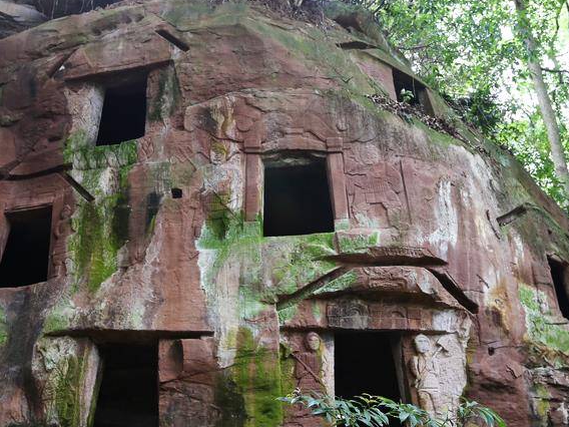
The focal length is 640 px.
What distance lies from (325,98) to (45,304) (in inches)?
188

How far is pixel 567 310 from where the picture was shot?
1014cm

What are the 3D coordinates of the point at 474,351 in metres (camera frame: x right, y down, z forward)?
(2.39, 1.74, 8.03)

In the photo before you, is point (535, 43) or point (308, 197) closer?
point (308, 197)

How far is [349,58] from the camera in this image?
10494 millimetres

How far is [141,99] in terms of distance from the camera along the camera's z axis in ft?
37.2

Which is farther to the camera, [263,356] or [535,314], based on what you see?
[535,314]

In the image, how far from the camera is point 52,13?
1204cm

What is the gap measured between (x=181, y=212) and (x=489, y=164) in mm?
5091

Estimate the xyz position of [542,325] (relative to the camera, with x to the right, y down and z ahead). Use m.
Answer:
(3.54, 1.54, 8.79)

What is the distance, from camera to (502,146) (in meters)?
11.8

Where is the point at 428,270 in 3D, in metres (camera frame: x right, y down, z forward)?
(1.82, 0.72, 8.12)

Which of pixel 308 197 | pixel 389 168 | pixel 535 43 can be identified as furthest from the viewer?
pixel 535 43

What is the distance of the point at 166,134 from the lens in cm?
918

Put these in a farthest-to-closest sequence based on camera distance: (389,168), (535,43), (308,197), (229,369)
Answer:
(535,43) > (308,197) > (389,168) > (229,369)

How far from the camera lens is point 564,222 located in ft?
37.9

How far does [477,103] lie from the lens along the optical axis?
1316 cm

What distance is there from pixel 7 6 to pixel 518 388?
1082cm

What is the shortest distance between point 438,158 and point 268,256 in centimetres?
294

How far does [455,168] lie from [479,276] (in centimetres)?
170

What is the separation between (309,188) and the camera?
429 inches

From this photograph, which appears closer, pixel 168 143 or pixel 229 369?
pixel 229 369

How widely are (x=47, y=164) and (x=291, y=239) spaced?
390cm
